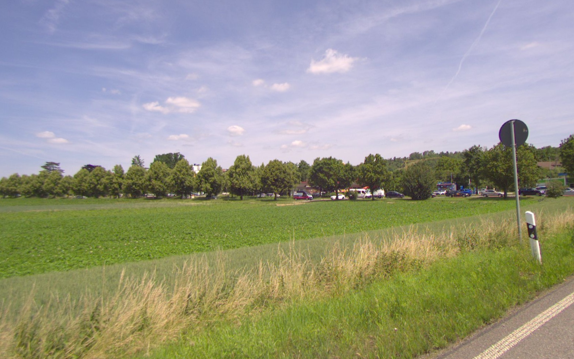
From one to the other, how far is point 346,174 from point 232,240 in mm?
56475

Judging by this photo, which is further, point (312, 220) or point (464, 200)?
point (464, 200)

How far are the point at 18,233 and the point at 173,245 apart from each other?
14.9 m

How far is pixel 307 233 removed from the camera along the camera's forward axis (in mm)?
23060

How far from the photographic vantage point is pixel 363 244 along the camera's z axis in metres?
15.8

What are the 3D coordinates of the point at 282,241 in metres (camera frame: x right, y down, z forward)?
(-0.24, 3.24, 19.83)

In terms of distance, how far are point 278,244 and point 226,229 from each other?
10181 mm

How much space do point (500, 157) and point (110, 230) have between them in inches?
2324

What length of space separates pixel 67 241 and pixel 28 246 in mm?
1875

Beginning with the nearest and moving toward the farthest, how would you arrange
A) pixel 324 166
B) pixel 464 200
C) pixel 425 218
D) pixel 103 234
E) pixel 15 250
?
pixel 15 250
pixel 103 234
pixel 425 218
pixel 464 200
pixel 324 166

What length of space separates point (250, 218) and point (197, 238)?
15076mm

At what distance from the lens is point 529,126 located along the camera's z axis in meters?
7.53

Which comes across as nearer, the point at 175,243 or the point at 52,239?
the point at 175,243

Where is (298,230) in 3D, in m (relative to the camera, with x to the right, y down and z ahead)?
(0.79, 3.26, 24.27)

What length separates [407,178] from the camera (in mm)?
70886

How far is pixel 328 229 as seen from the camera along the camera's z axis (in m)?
24.6

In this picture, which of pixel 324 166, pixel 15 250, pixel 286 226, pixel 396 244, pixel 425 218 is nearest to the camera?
pixel 396 244

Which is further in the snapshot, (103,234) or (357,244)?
(103,234)

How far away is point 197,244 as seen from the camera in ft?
63.4

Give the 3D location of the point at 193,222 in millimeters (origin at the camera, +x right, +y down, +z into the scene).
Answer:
(-8364, 3697, 32913)

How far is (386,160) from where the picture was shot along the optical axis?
237 feet

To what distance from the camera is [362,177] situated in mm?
72094

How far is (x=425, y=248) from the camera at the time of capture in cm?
1432
